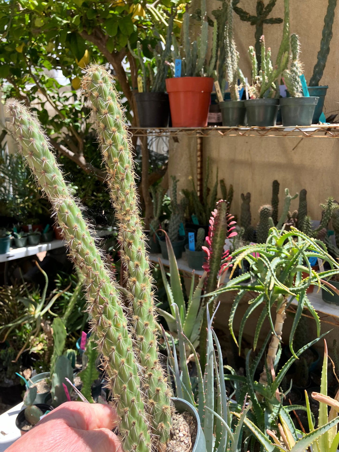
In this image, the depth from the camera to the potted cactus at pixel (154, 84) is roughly 2.25 m.
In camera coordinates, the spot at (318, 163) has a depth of 2.16 m.
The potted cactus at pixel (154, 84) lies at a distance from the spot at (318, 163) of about 0.79 m.
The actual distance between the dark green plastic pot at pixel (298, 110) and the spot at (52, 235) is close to 1.63 m.
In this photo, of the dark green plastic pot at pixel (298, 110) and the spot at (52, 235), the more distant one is the spot at (52, 235).
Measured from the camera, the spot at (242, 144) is 2.45 m away.
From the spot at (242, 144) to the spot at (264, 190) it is 0.25 m.
